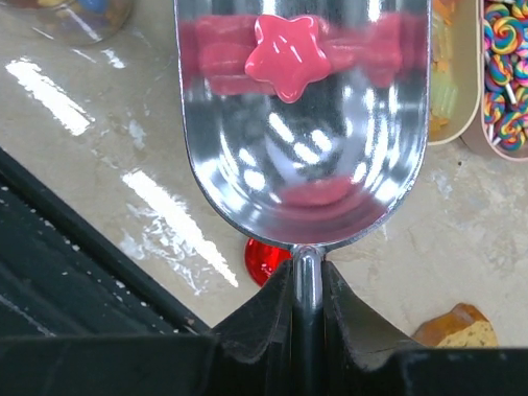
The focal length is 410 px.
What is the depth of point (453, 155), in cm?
35.4
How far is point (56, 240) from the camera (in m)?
0.296
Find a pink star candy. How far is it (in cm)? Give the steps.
Location: (288, 60)
Edges: (287, 102), (289, 20)
Size in pixels = sqrt((289 - 287)^2 + (102 - 20)^2) = 82 px
True size: about 2.2 cm
Depth = focal length * true size / size in pixels = 410 * 2.2 / 82 = 11.0 cm
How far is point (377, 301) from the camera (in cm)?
36.6
